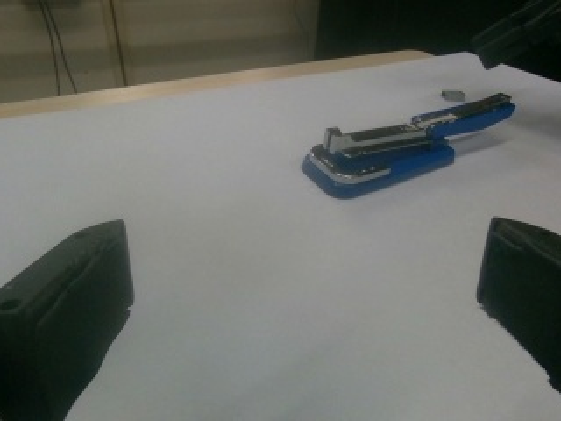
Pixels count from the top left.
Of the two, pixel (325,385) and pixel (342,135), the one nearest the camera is pixel (325,385).
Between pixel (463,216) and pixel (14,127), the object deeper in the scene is pixel (14,127).
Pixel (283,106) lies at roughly 40.8 cm from the camera.
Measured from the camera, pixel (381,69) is 52.6 cm away.
